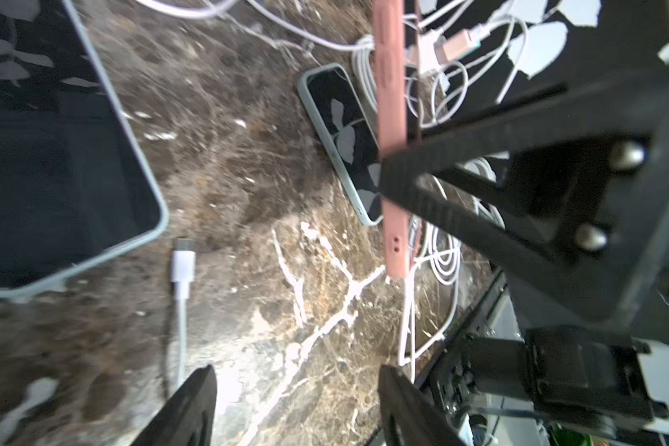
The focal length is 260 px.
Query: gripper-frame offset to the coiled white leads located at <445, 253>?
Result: Right: 8.0 inches, then down: 4.0 inches, then forward: 9.5 inches.
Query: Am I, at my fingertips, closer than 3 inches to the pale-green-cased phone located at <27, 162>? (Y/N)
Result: N.
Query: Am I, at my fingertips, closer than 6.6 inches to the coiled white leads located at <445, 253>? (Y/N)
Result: N.
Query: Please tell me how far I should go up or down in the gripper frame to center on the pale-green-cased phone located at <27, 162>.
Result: Up: 2.4 inches.
